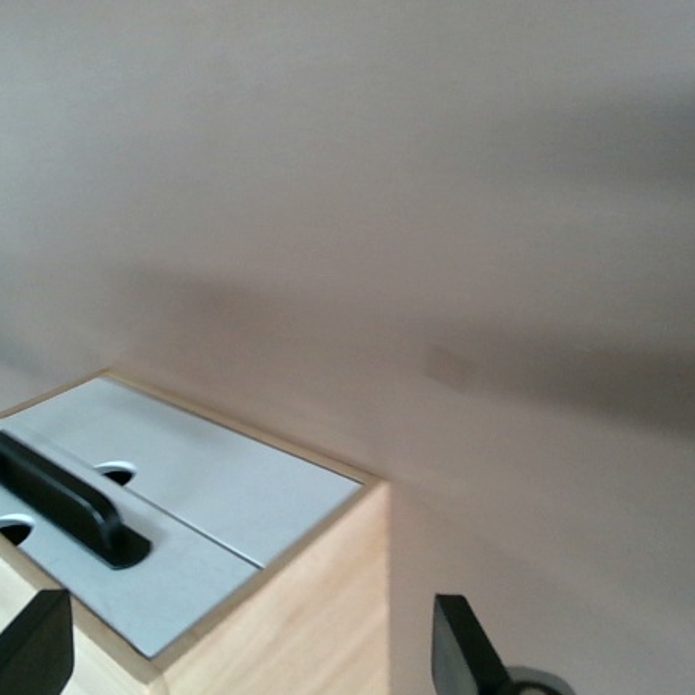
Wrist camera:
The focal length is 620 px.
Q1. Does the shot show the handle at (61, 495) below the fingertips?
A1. no

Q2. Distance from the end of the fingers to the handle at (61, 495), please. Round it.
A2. approximately 27 centimeters

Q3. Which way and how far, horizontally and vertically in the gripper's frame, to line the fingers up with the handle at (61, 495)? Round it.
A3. left 14 centimeters, down 4 centimeters

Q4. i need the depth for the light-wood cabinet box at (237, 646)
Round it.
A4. approximately 33 centimeters

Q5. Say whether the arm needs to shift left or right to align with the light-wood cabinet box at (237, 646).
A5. left

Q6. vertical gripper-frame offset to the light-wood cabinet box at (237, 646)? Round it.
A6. down 10 centimeters

